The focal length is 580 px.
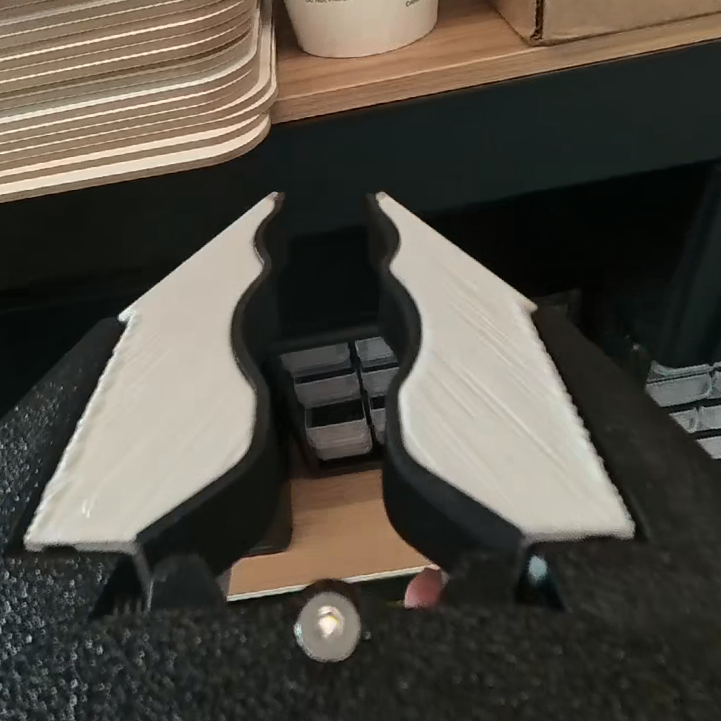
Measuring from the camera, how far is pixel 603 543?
0.226 feet

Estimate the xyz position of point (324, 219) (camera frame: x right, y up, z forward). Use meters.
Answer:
(-0.016, 0.063, 0.242)

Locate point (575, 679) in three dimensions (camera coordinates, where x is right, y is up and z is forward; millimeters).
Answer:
(18, -26, 55)

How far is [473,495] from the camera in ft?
0.236

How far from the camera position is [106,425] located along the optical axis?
3.01 inches

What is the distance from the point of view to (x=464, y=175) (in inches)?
9.16

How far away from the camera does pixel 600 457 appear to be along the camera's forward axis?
0.252 ft

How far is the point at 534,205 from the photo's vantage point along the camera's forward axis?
19.97 inches

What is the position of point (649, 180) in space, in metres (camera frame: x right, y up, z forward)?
(0.169, 0.108, 0.329)

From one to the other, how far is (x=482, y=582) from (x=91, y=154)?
0.583ft

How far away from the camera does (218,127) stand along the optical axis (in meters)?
0.176

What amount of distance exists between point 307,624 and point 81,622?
0.022m

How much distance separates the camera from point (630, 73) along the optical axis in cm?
20.4

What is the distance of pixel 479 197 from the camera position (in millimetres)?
243
